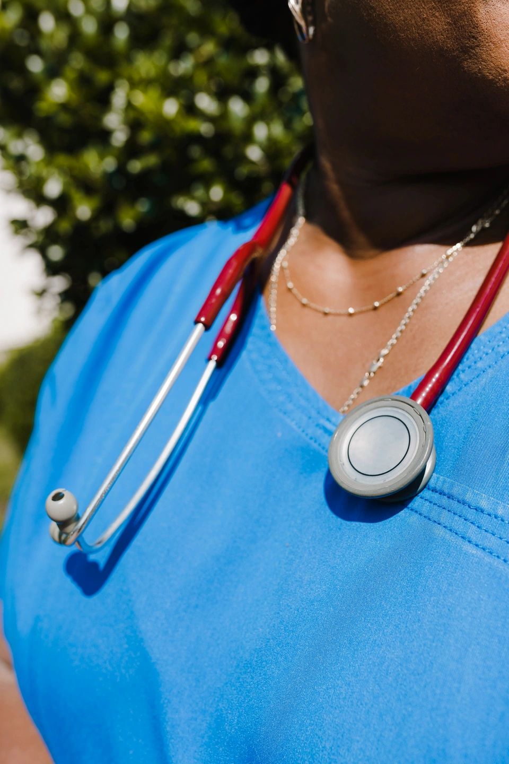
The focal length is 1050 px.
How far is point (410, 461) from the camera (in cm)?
40.6
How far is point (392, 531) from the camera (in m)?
0.408
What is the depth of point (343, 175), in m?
0.519
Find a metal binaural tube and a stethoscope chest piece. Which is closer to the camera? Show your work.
Metal binaural tube: pixel (132, 440), depth ≈ 46.7 cm
Stethoscope chest piece: pixel (384, 449), depth ≈ 42.1 cm
Depths: 42.1 < 46.7
Closer: stethoscope chest piece
